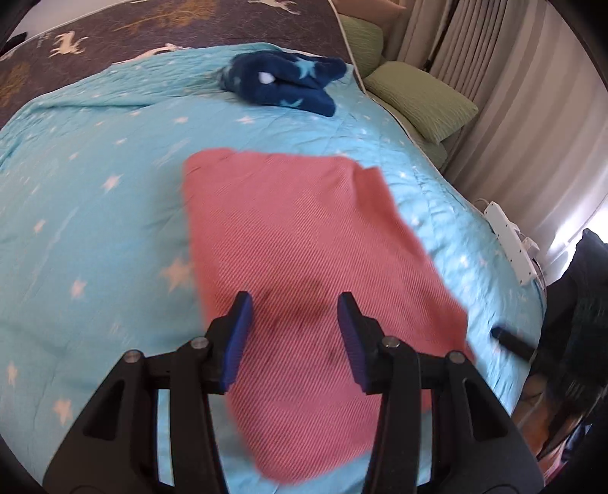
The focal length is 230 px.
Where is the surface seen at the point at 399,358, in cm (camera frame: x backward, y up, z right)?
(-6.6, -4.0, 3.6)

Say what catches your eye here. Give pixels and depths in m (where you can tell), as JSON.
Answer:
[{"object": "folded navy star-print garment", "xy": [281, 86], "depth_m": 0.349}, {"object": "white power strip", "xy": [509, 239]}, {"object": "pink knit garment", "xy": [304, 266], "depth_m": 0.145}, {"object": "turquoise star quilt", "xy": [95, 212], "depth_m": 0.184}]

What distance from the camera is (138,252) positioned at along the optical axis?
17.2 centimetres

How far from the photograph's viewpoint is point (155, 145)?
0.263 metres

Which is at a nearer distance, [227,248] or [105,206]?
[227,248]

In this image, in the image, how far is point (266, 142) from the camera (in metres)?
0.297

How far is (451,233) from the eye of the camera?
308 mm

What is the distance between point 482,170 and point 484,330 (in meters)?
1.005

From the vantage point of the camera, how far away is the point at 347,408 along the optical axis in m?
0.100

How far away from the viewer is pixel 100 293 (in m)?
0.141

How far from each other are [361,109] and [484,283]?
1.888ft

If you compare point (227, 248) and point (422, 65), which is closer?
point (227, 248)

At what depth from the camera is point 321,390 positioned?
10.2cm

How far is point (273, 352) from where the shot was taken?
0.360ft

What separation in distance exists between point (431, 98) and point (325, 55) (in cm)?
48.9

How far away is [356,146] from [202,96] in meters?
0.319

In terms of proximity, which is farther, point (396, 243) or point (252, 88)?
point (252, 88)

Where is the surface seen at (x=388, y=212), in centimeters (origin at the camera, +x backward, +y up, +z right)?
(-19.2, 2.4, 8.3)
